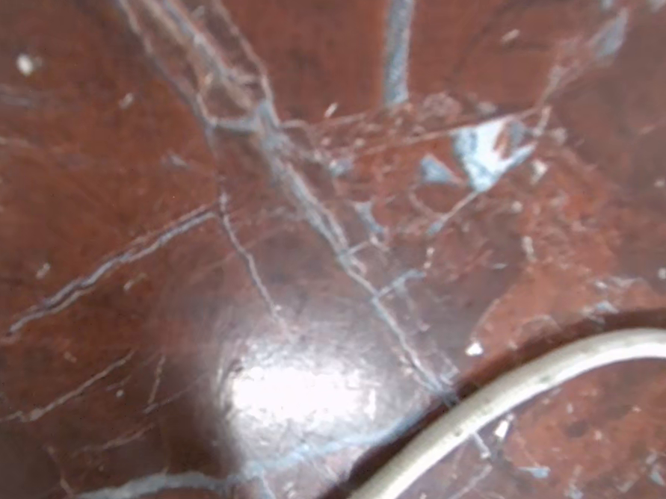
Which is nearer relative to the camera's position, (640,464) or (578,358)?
(578,358)

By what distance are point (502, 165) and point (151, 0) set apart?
5.6 cm

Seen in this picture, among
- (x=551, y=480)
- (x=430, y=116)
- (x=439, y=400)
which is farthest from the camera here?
(x=551, y=480)

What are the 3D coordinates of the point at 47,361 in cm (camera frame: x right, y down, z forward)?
(-4.2, 1.6, 6.7)

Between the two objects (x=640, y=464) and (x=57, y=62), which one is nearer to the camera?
(x=57, y=62)

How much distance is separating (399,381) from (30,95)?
0.073 m

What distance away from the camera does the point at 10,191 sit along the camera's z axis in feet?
0.189

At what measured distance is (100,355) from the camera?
7.0 cm

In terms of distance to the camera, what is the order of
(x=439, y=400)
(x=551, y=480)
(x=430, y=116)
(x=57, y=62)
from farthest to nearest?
(x=551, y=480), (x=439, y=400), (x=430, y=116), (x=57, y=62)

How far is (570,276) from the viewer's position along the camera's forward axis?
101 mm

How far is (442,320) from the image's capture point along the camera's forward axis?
0.094 m

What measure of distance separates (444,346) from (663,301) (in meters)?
0.043

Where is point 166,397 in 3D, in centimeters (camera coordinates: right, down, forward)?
(-2.7, 2.3, 7.7)

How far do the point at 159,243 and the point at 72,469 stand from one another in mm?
40

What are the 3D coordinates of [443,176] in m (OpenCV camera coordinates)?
(0.015, -0.010, 0.084)

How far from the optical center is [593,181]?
95mm

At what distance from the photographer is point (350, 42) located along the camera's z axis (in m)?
0.071

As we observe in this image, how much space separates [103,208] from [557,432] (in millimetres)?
98

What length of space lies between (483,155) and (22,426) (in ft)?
0.265

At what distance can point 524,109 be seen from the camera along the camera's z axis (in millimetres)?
86

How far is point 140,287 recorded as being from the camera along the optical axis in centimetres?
6.9

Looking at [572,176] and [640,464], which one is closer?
[572,176]

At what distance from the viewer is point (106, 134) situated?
0.200 feet
